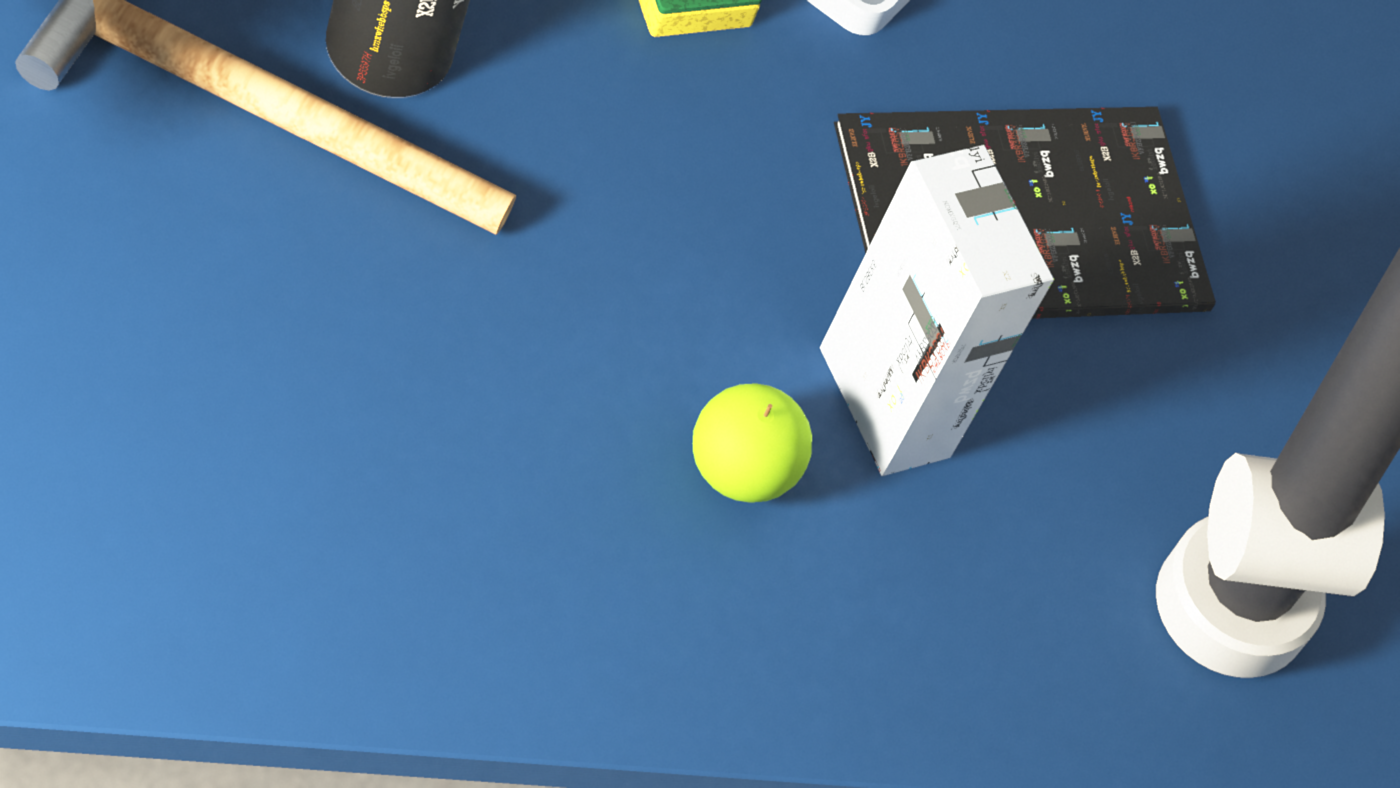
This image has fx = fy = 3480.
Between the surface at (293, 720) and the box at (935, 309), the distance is 0.4 meters.
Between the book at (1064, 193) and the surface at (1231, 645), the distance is 0.3 meters.
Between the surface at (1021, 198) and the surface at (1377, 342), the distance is 0.4 meters.
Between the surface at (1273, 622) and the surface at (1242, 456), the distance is 0.1 meters.
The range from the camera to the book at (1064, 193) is 2.0 meters.
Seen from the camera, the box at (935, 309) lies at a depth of 1.8 meters.
